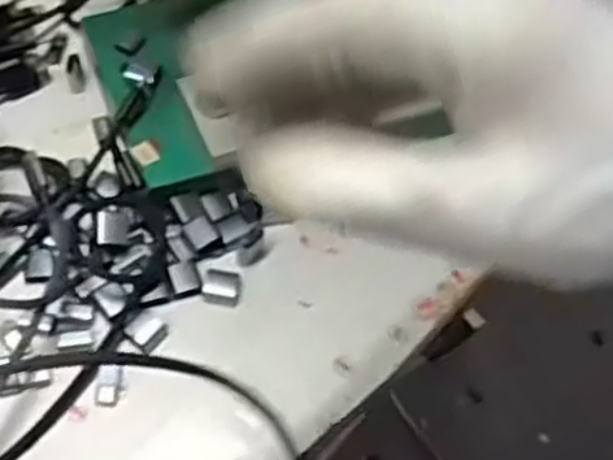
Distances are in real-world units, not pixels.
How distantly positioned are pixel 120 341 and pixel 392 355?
0.11 m

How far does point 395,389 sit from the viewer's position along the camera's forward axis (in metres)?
1.21

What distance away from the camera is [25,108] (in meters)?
0.44

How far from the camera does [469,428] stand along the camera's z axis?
122.0cm

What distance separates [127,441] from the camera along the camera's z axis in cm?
34.3

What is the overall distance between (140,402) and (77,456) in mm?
33

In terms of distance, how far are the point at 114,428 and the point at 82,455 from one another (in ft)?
0.05

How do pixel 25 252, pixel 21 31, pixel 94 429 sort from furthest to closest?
pixel 21 31 → pixel 25 252 → pixel 94 429

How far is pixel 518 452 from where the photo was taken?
47.02 inches

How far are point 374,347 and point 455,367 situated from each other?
87.5 centimetres

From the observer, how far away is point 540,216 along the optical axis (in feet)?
0.64

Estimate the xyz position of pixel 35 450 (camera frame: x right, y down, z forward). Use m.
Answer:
(-0.104, 0.085, 0.336)

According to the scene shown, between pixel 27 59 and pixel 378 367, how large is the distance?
235 mm

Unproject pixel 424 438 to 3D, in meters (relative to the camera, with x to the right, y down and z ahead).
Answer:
(0.147, 0.266, 1.184)

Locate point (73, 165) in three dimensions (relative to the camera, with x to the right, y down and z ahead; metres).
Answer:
(-0.110, -0.031, 0.414)

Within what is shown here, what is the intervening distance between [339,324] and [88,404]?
0.364 ft

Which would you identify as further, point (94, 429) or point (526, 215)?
point (94, 429)

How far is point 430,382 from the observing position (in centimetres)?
123.8

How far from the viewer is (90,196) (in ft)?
1.32

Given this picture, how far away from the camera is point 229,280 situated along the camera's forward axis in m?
0.39

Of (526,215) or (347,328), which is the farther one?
(347,328)

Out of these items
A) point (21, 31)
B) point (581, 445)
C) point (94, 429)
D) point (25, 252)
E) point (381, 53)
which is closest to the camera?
point (381, 53)

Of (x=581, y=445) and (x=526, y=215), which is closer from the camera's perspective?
(x=526, y=215)
